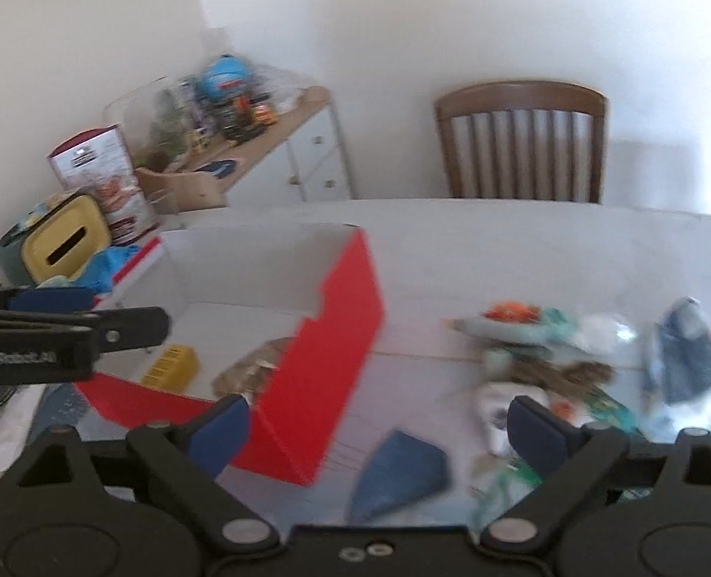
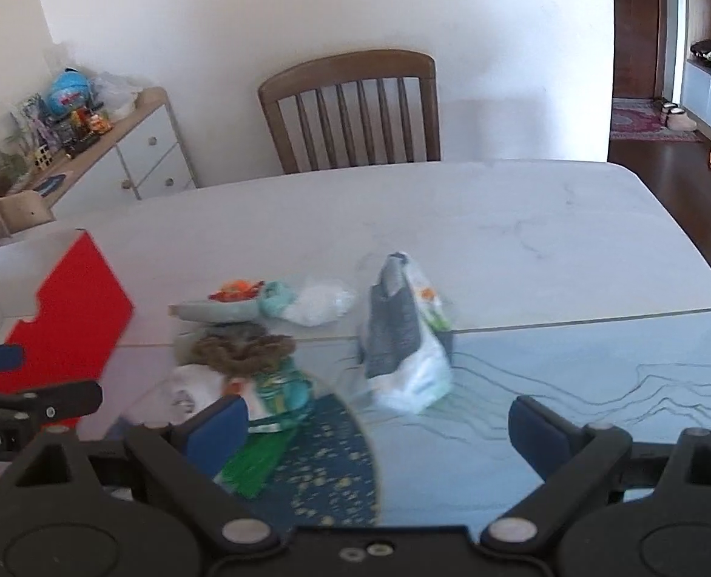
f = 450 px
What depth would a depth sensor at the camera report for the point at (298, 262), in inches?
The depth at the point at (298, 262) is 18.0 inches.
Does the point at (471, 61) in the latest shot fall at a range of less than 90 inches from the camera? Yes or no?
Yes.
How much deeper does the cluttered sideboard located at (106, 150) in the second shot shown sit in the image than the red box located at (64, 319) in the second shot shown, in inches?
The depth gap between the red box located at (64, 319) in the second shot shown and the farther cluttered sideboard located at (106, 150) in the second shot shown is 22.8 inches.
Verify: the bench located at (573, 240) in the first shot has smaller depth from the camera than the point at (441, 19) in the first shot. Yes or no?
Yes.
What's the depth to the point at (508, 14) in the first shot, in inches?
The point at (508, 14) in the first shot sits 38.0 inches from the camera.
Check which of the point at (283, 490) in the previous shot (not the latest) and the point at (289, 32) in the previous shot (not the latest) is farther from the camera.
Seen from the camera, of the point at (283, 490) in the previous shot (not the latest) and the point at (289, 32) in the previous shot (not the latest) the further one is the point at (289, 32) in the previous shot (not the latest).
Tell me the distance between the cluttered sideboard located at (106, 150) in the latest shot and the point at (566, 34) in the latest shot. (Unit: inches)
Taking depth into account, the cluttered sideboard located at (106, 150) in the latest shot and the point at (566, 34) in the latest shot are 47.7 inches apart.
